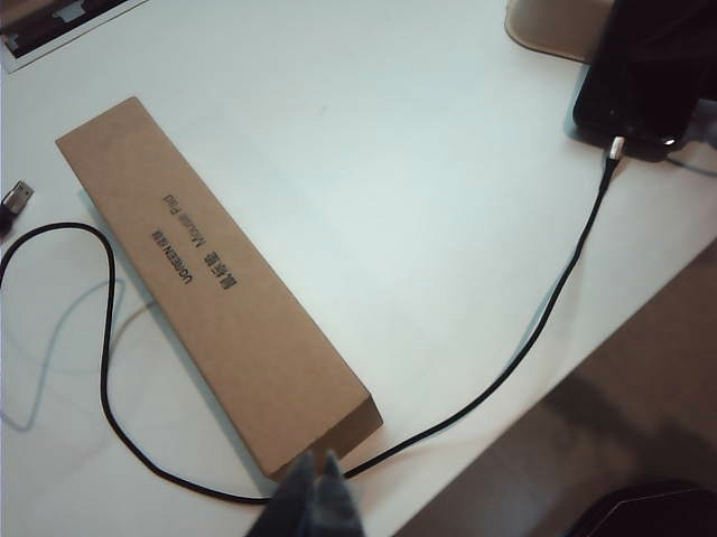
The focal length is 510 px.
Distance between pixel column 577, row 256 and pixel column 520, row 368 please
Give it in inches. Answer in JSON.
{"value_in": 3.7}
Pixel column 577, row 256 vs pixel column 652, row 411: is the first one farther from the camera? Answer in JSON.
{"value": false}
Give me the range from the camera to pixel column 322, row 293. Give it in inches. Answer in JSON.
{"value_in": 14.5}
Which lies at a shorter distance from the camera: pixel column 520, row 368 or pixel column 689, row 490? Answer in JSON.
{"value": "pixel column 520, row 368"}
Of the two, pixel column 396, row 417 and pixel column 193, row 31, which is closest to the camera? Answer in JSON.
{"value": "pixel column 396, row 417"}
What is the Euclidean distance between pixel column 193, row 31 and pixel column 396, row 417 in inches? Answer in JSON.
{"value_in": 16.9}
